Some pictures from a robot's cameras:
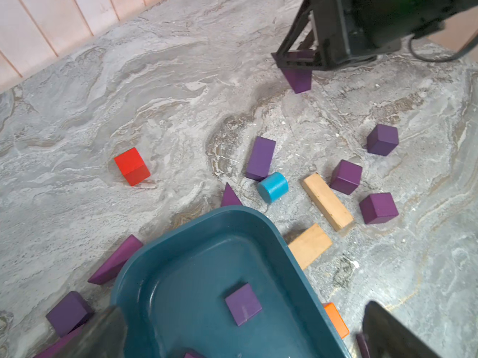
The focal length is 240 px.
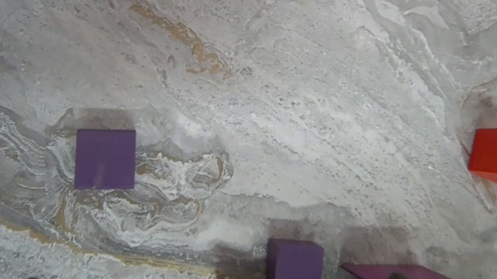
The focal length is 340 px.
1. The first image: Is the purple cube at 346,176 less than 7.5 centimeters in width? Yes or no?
Yes
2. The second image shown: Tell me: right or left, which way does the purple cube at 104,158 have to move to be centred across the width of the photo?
right
